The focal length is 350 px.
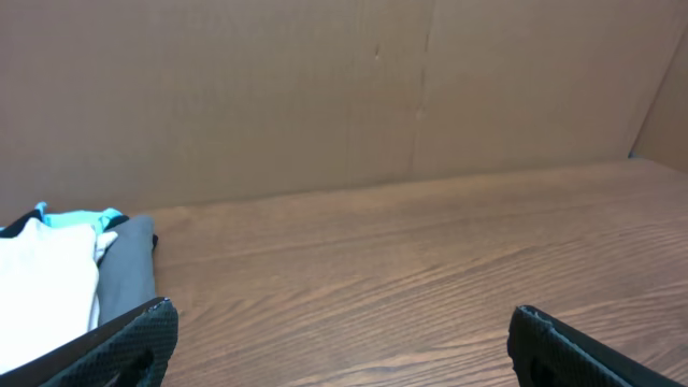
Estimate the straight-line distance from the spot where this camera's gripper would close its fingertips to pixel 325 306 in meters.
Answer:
0.336

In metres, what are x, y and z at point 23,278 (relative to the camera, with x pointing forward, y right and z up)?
(0.338, -0.316, -0.082)

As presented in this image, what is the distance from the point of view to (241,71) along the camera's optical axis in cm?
53.9

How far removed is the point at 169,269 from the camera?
0.460 metres

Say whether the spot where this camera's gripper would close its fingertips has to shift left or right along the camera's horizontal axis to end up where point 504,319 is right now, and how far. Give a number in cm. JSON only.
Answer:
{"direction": "right", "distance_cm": 18.8}

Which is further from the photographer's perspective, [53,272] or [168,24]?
[168,24]

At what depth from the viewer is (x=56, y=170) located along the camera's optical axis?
1.711 feet

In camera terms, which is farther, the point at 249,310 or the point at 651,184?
the point at 651,184

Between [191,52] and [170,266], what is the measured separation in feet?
1.006

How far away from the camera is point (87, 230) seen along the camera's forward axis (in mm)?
438

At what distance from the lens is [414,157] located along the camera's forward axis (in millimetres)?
724

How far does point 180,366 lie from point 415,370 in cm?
23.1

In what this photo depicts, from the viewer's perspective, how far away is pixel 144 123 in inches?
20.84

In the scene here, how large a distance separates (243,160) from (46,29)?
304mm

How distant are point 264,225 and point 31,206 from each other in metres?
0.358

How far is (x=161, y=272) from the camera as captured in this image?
456 millimetres

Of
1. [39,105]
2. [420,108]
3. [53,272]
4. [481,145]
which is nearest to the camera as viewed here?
[53,272]

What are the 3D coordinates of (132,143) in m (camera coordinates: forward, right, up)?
(0.537, -0.330, 0.080)

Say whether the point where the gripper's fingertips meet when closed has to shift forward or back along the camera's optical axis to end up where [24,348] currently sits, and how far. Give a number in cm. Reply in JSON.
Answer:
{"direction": "forward", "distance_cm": 18.1}

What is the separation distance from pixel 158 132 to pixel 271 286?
0.308m

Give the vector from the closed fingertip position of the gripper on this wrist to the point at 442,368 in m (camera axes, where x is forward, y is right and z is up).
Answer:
(0.253, 0.098, -0.140)

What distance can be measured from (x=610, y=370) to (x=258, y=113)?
1.888 feet

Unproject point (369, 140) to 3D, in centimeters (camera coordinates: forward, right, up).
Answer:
(67.0, 4.5, 10.5)

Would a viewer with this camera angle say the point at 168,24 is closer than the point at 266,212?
Yes

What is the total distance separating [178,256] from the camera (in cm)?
48.6

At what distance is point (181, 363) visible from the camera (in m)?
0.340

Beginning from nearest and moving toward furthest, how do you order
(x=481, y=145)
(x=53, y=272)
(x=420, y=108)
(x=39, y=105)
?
(x=53, y=272), (x=39, y=105), (x=420, y=108), (x=481, y=145)
